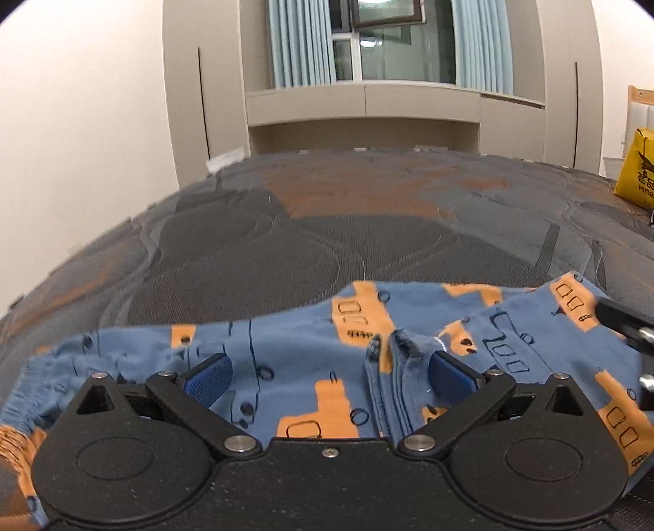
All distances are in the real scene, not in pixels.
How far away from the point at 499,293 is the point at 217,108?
1.937 metres

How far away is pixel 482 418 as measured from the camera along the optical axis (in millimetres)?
70

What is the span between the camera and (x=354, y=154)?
1.039 m

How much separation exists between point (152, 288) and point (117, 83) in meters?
1.686

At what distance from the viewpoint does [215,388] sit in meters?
0.118

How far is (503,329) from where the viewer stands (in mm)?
189

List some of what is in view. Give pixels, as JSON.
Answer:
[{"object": "yellow bag", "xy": [638, 168]}, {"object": "curtained window", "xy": [388, 41]}]

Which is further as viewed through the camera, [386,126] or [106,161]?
[386,126]

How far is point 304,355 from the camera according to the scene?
178 millimetres

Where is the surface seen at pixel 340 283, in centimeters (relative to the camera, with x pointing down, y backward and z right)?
(0.0, -28.3, 0.7)

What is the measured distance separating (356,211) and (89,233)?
1399 millimetres

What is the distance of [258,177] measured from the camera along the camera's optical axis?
2.512 feet

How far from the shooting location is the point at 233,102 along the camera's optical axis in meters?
1.560

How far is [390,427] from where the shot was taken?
132mm

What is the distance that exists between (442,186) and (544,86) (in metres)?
1.715

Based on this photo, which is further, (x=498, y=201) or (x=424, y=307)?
(x=498, y=201)

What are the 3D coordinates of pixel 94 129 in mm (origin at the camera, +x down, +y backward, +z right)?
(-772, -1038, -1190)

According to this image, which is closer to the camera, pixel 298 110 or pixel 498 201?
pixel 498 201
